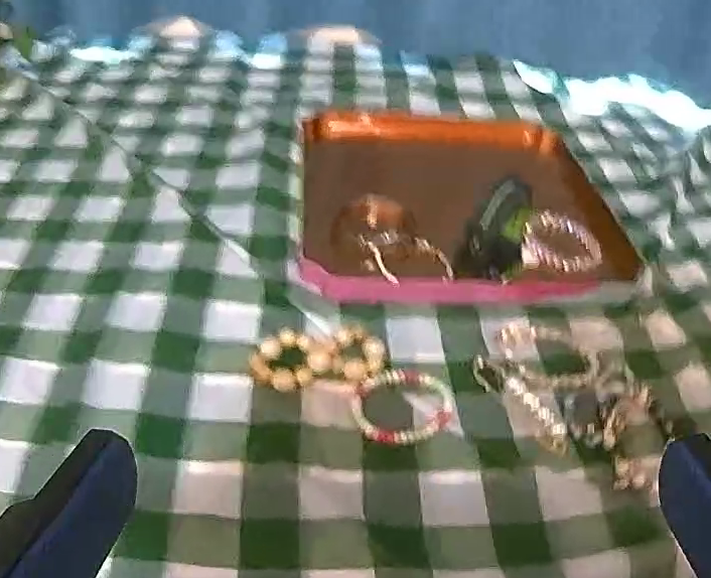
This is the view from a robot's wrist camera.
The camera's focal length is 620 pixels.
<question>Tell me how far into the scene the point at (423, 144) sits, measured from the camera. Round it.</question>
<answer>57 cm</answer>
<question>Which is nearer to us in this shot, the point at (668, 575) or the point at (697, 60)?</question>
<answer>the point at (668, 575)</answer>
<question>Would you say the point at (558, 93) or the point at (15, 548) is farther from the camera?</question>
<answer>the point at (558, 93)</answer>
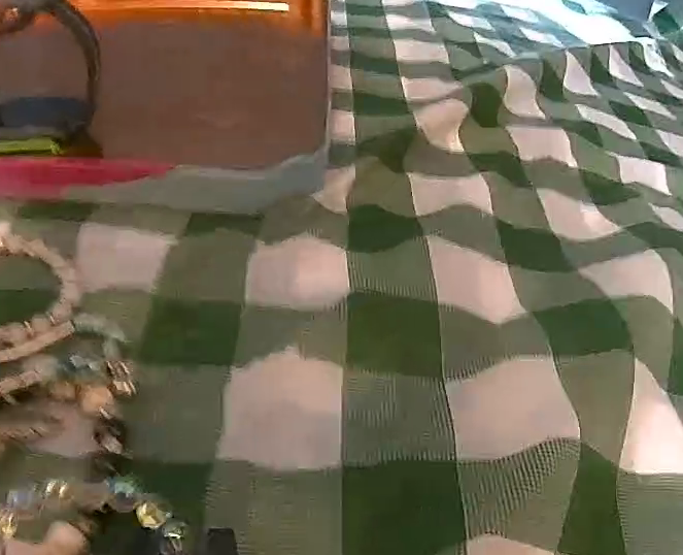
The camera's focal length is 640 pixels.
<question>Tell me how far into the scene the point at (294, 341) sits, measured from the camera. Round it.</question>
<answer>17 cm</answer>
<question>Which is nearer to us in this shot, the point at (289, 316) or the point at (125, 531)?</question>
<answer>the point at (125, 531)</answer>
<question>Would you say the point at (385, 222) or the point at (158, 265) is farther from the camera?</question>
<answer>the point at (385, 222)</answer>
